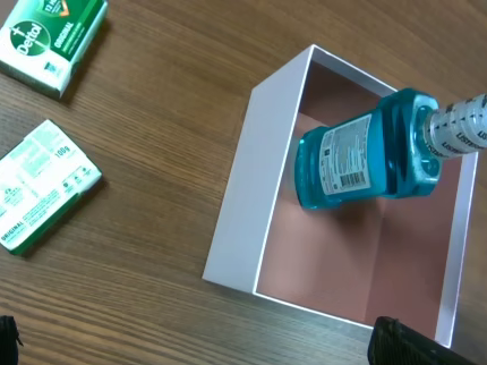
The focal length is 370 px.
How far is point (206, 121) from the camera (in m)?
0.339
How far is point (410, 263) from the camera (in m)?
0.351
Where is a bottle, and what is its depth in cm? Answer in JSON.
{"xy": [369, 158], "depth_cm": 27.2}
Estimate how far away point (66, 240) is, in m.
0.289
